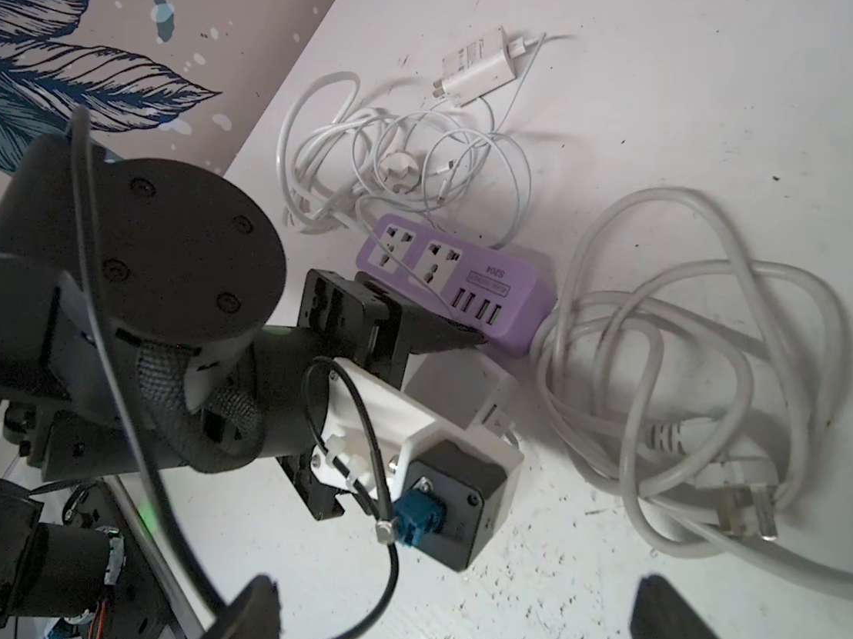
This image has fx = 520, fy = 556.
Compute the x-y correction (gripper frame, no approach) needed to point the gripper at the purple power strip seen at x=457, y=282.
3 mm right, then 53 mm down
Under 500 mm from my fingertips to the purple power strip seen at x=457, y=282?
yes
